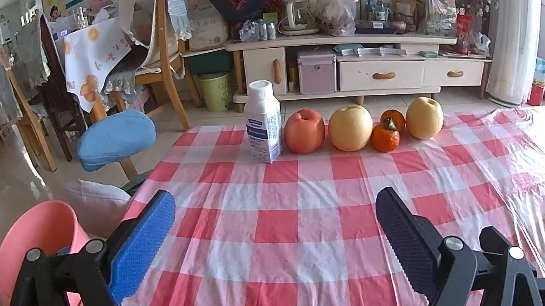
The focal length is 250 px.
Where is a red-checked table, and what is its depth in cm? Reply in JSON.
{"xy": [297, 240], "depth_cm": 28.9}
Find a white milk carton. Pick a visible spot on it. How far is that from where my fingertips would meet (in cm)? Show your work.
Where the fingertips would meet: pixel (276, 187), depth ≈ 13.1 cm
White milk carton: pixel (262, 127), depth ≈ 39.8 cm
Forward = object depth − fingertip depth = 39.8 − 13.1 = 26.7 cm
Right of the fingertips ≈ -2.3 cm
Down from the fingertips ≈ -2.5 cm
Straight-line distance = √(forward² + right² + down²) = √(26.7² + (-2.3)² + (-2.5)²) = 26.9 cm
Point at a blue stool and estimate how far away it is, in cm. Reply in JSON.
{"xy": [115, 133], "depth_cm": 62.9}
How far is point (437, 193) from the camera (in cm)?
31.5
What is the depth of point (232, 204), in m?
0.353
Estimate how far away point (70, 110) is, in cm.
108.0
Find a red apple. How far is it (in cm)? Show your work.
Position in the image: (304, 131)
Opposite edges: (304, 108), (304, 154)
Size in the image = 154 − 108 = 46 px
Physical size ≈ 7.9 cm
Distance from the camera = focal length × physical size ÷ size in the image = 250 × 7.9 ÷ 46 = 42.9 cm
